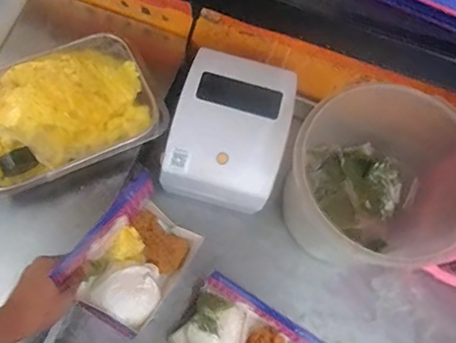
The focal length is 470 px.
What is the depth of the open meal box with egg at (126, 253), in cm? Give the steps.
Edge pixels: (149, 174), (55, 282)
Actual size: about 19.9 cm
Size in the image = sqrt((149 - 55)^2 + (282 - 174)^2) = 143 px
Depth = focal length * actual size / size in the image = 470 * 19.9 / 143 = 65.4 cm
